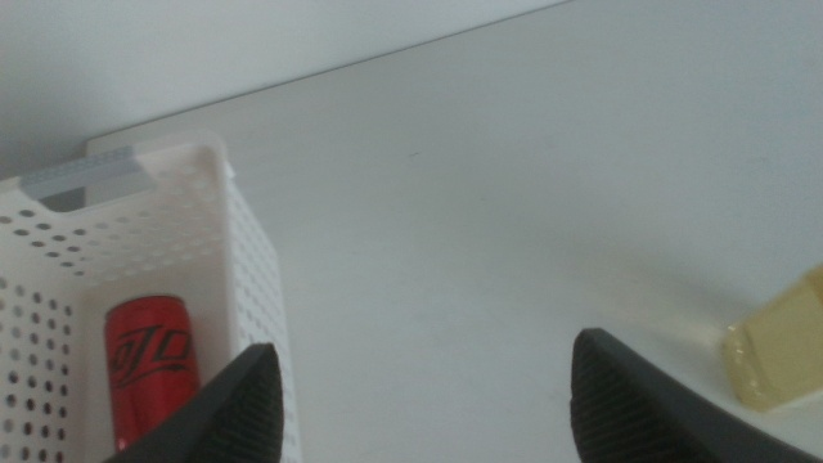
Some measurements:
how far ahead along the gripper direction is the dustbin at 251,278
(in m) A rough figure will do. Reply in plain English. Answer: In the gripper's forward direction, the gap from the tips to the dustbin at 251,278 measures 0.21 m.
The dustbin at 251,278 is on the left or the right of the end effector? Reply in plain English. Answer: With respect to the fingers, the dustbin at 251,278 is located on the left.
How far are the pincers' tips from the can at 147,367 in m? A rough figure will do. Reply in plain English. Answer: Right now, the can at 147,367 is 0.32 m from the gripper tips.
